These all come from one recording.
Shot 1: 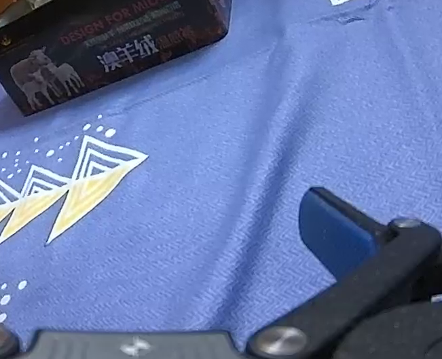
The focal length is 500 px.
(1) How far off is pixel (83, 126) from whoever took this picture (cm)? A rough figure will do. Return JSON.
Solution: {"estimate_cm": 35}
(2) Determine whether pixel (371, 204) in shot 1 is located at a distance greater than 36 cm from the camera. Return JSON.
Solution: {"estimate": false}
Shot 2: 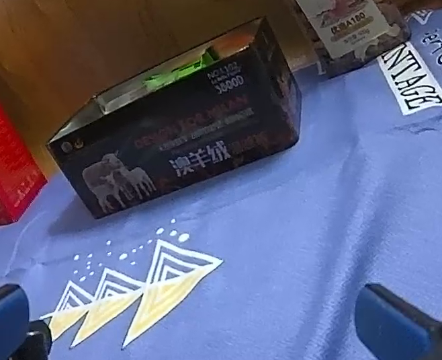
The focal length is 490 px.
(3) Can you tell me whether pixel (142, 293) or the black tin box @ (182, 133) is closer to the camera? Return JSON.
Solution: {"estimate": "pixel (142, 293)"}
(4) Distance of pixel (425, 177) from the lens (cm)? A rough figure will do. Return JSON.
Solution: {"estimate_cm": 25}
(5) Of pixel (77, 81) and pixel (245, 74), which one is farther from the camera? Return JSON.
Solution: {"estimate": "pixel (77, 81)"}
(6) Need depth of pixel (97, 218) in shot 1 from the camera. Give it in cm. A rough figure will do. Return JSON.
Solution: {"estimate_cm": 27}
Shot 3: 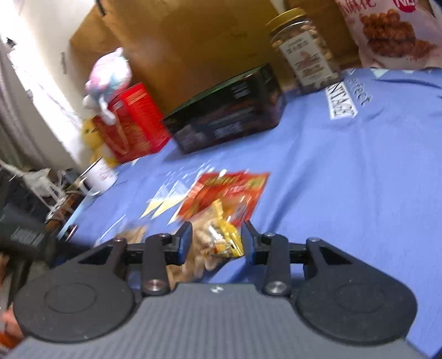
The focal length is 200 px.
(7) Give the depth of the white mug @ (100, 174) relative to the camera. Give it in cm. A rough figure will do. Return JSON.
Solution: {"estimate_cm": 52}
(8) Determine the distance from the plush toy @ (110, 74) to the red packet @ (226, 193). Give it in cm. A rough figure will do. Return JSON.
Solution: {"estimate_cm": 47}
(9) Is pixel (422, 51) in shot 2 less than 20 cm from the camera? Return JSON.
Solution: {"estimate": false}
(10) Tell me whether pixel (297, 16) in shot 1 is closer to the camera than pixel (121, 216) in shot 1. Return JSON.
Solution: {"estimate": false}
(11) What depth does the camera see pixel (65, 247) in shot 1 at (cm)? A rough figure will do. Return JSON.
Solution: {"estimate_cm": 26}
